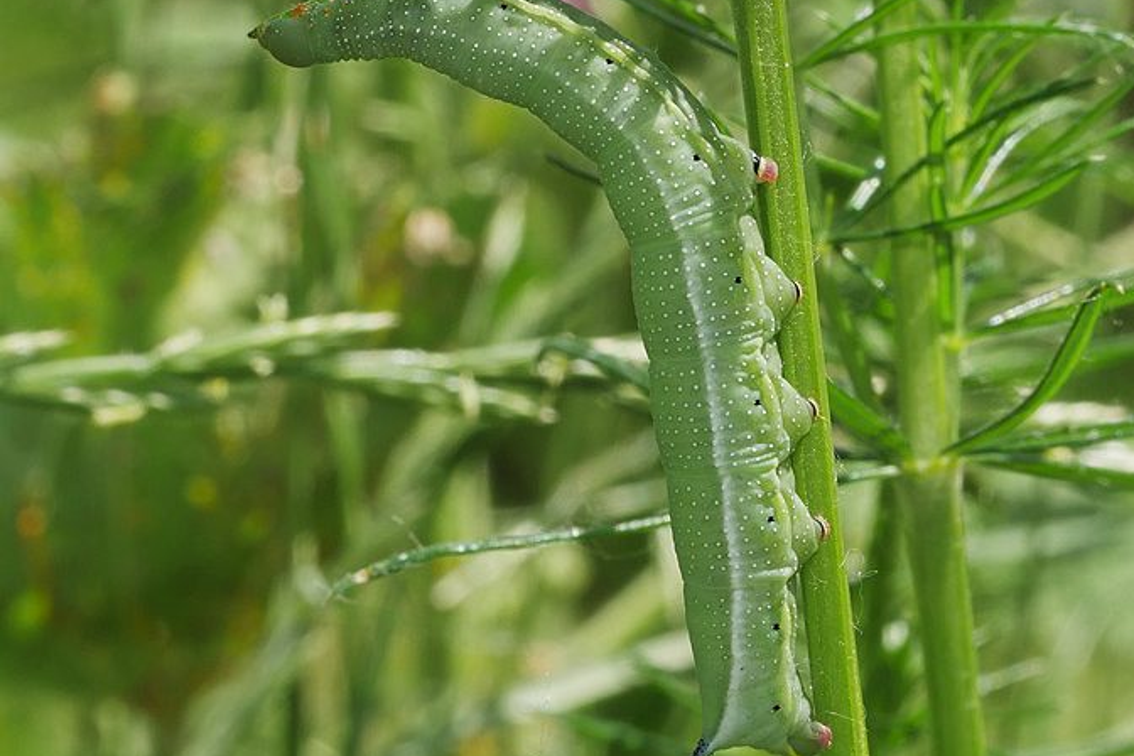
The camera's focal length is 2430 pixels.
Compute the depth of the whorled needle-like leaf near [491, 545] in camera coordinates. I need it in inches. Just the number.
4.1
